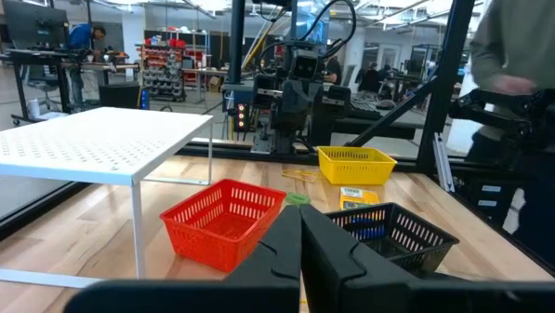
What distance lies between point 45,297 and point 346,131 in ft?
3.26

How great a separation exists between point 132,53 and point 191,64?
2.377 feet

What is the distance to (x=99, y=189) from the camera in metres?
0.54

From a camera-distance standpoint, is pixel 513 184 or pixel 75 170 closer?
pixel 75 170

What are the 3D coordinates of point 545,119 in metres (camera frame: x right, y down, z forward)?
(0.630, -0.086, 0.714)

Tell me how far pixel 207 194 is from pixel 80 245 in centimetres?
17.6

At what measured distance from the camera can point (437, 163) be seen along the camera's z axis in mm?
718

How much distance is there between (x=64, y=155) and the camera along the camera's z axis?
0.995 ft

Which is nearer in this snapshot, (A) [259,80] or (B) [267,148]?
(A) [259,80]

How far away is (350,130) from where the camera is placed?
1121 millimetres

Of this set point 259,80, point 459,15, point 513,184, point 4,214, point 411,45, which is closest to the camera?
point 4,214

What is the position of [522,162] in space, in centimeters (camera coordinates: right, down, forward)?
(62.2, 1.5, 76.6)

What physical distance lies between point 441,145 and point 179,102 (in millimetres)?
3305

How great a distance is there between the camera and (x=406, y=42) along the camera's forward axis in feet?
10.62

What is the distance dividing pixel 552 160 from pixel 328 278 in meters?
0.96

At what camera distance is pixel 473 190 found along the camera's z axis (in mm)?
768

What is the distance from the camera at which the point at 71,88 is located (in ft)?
10.52

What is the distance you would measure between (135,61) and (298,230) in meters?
3.97

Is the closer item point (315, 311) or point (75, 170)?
point (315, 311)

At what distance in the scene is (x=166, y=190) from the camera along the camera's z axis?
0.56 m

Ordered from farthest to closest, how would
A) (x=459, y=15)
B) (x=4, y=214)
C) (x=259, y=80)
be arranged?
(x=459, y=15)
(x=259, y=80)
(x=4, y=214)

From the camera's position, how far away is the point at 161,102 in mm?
3560

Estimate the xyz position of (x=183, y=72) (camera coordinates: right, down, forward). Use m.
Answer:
(-1.090, -0.976, 3.491)
